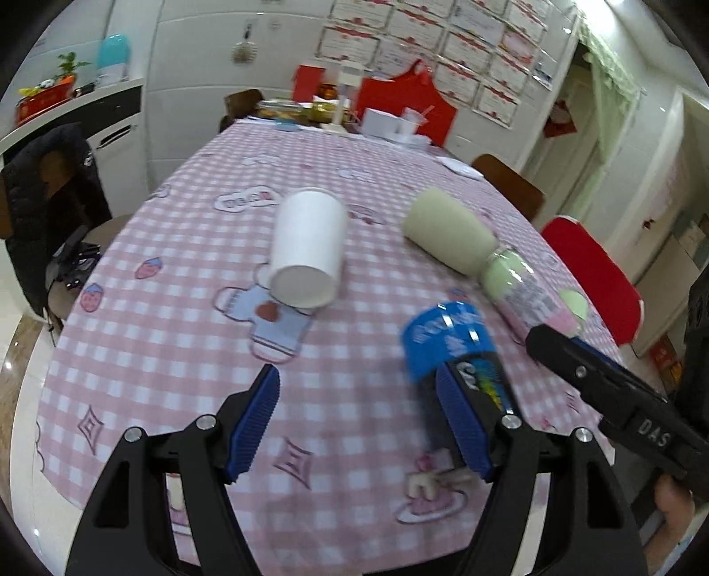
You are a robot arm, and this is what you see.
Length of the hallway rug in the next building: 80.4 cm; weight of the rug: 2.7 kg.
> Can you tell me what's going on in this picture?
A black gripper with blue pads reaches over a table with a checked cloth, where several cups and containers are set out in a room with certificates on the wall.
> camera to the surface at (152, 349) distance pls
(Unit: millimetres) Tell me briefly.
Estimated at 155 millimeters.
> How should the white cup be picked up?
Grip it gently around its sides so it doesn't get crushed.
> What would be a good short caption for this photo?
Gripper above a tabletop
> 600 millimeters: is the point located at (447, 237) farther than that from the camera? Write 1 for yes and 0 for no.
0
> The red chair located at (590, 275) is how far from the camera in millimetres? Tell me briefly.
About 597 millimeters.
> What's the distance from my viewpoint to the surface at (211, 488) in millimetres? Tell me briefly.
Close to 47 millimeters.
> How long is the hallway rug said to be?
The hallway rug is said to be 80.4 cm long.
